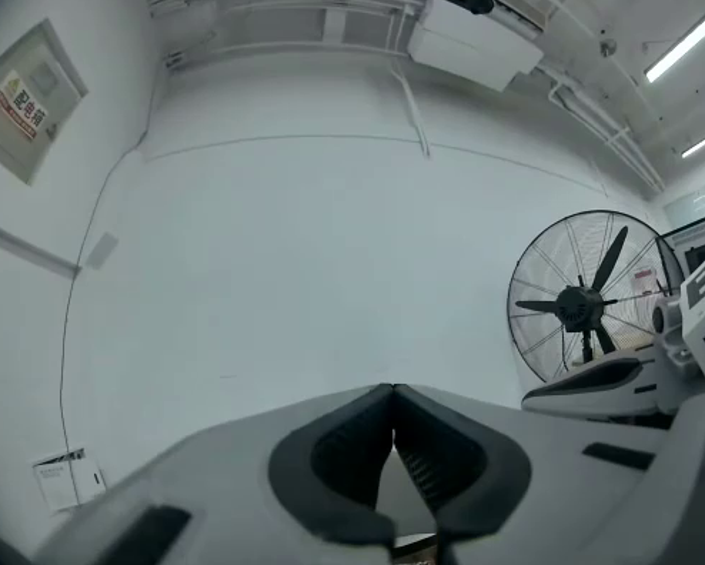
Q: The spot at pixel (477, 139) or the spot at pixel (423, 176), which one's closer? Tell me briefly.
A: The spot at pixel (423, 176) is in front.
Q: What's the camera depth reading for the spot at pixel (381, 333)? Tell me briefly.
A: Maybe 85.9 centimeters.
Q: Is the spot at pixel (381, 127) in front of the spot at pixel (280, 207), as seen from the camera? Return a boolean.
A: false
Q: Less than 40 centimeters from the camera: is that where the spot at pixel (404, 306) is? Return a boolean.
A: false
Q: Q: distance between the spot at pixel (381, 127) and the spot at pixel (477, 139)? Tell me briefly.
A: The distance is about 75.7 centimeters.
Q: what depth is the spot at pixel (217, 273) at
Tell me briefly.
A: 86.1 centimeters from the camera.
